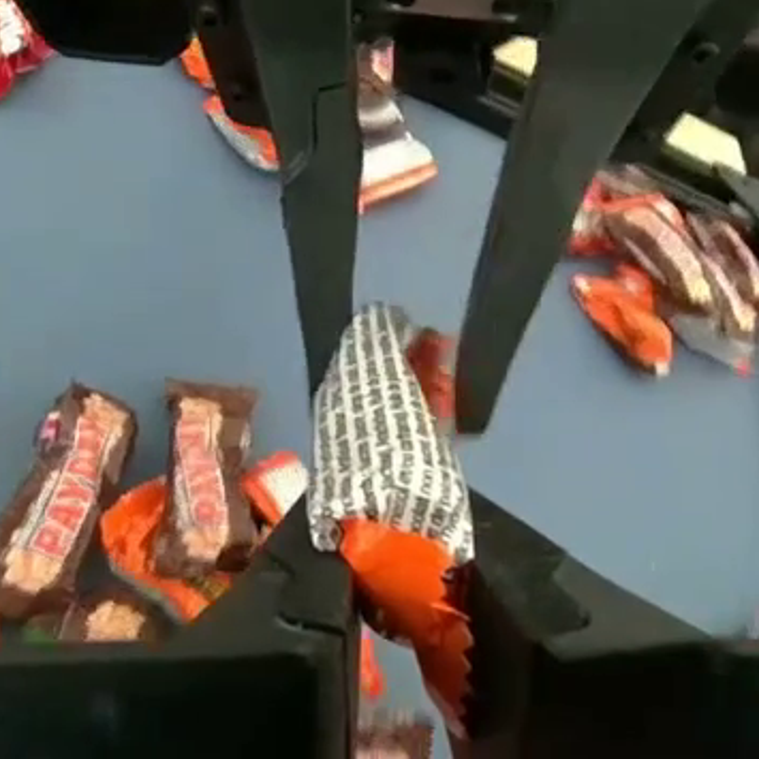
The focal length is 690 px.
real length of the candy at (41,535) ... 9 centimetres
the candy at (41,535) depth estimate ... 23 centimetres
the candy at (41,535)_width ... 3 centimetres
